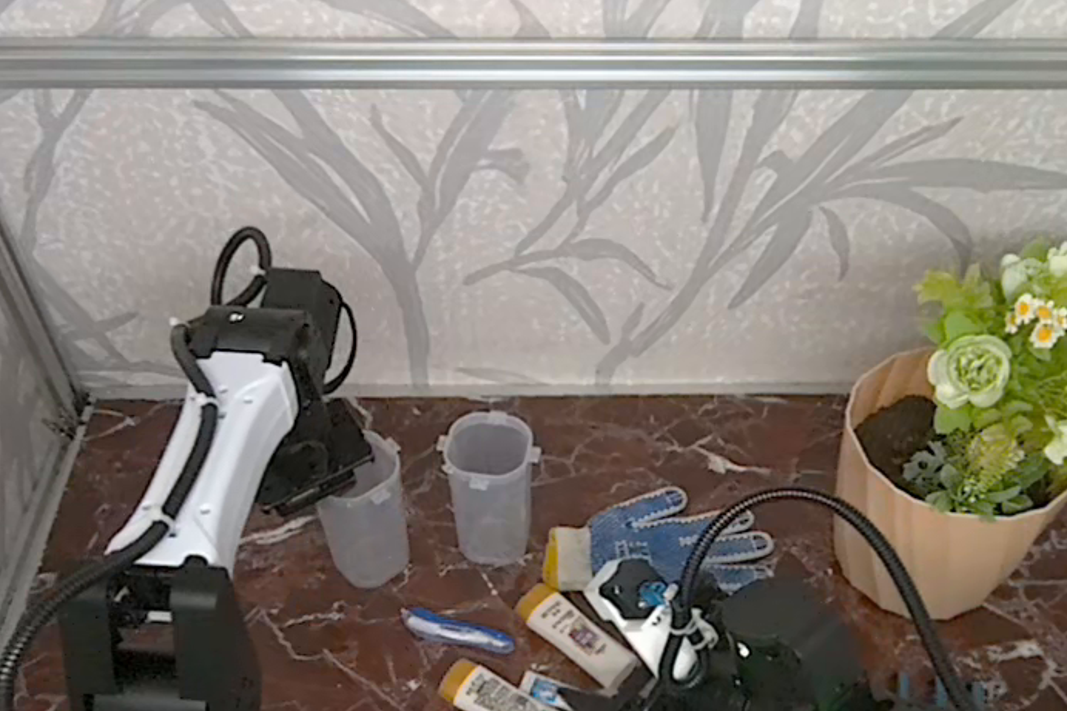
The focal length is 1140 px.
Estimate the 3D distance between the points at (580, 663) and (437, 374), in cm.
40.9
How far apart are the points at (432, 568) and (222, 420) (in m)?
0.413
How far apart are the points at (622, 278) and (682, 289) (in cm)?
6.6
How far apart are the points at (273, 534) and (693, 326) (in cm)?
48.8
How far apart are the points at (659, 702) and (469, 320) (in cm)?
58.0
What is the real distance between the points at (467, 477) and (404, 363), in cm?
31.2
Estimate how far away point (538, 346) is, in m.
1.228
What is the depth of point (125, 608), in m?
0.653
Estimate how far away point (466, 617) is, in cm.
105.5
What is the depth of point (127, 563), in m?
0.612
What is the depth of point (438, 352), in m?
1.237
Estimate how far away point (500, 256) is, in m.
1.143
